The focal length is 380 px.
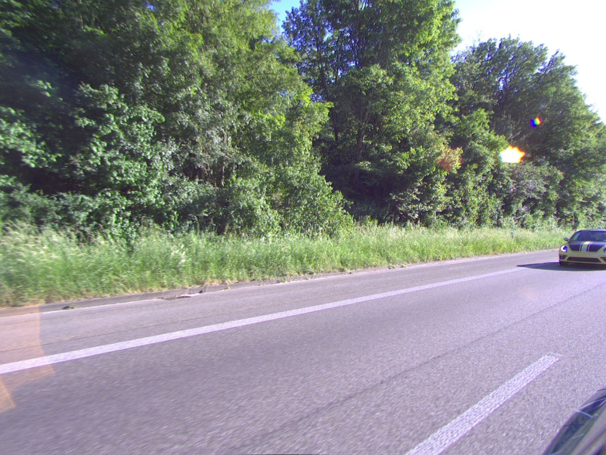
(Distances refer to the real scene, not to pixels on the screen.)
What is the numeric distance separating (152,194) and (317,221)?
7.66 metres

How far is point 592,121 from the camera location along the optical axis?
36278 mm

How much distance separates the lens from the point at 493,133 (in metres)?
30.8

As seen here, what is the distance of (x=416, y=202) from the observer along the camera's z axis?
2170cm

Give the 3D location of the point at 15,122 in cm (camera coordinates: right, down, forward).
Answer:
(-718, -252, 905)

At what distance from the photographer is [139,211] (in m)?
11.6

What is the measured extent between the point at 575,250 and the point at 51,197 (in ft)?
61.9

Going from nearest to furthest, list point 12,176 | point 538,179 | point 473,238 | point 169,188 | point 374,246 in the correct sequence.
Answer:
point 12,176
point 169,188
point 374,246
point 473,238
point 538,179

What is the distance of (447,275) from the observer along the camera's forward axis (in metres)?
11.3

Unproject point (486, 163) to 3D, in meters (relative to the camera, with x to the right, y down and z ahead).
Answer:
(13.48, -4.56, 28.27)

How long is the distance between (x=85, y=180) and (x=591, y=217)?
58.9m

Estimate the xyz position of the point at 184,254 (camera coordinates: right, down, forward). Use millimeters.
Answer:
(-3112, 685, 9701)

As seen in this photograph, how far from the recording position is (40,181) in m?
11.4

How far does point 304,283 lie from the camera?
9.55 m

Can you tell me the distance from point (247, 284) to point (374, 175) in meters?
18.5

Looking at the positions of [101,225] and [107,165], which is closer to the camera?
[107,165]

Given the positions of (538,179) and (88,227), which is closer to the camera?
(88,227)

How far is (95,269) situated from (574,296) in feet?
33.2

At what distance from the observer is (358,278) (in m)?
10.6

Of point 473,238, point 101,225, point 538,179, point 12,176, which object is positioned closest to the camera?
point 12,176

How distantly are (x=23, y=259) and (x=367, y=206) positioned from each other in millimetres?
17201

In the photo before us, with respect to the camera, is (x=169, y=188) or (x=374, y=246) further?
(x=374, y=246)

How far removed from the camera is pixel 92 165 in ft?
33.7
